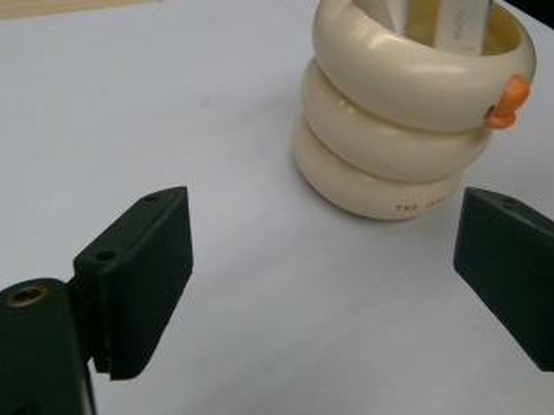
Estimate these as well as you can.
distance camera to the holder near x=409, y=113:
15 centimetres.
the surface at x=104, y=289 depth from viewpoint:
7 centimetres.
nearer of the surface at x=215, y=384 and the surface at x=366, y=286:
The surface at x=215, y=384.
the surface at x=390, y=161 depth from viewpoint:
17 centimetres.
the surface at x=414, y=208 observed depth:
19 centimetres.
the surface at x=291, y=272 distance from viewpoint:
19 centimetres.
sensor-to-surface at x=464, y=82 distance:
14 centimetres.
